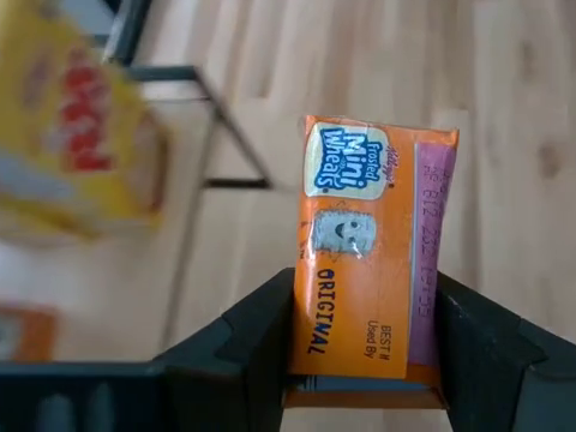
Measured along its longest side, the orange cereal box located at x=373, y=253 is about 0.068 metres.
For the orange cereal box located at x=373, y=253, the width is 0.032 metres.
